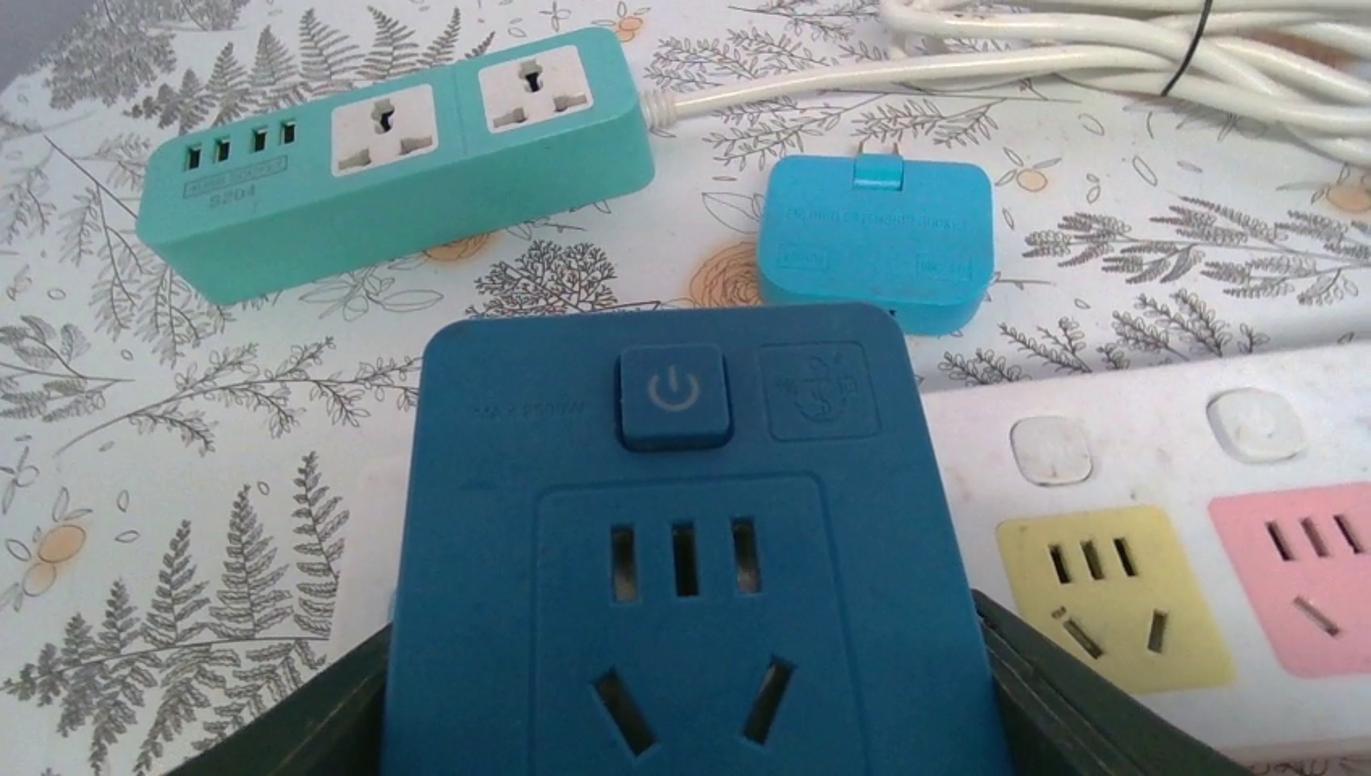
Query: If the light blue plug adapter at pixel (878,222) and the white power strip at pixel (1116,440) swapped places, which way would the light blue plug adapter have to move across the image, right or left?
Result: right
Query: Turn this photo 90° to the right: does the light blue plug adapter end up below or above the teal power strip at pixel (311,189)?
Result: below
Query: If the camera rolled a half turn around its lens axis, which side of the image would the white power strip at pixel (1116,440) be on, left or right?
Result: left
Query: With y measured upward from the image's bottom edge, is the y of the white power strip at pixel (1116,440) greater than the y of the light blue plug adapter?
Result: no
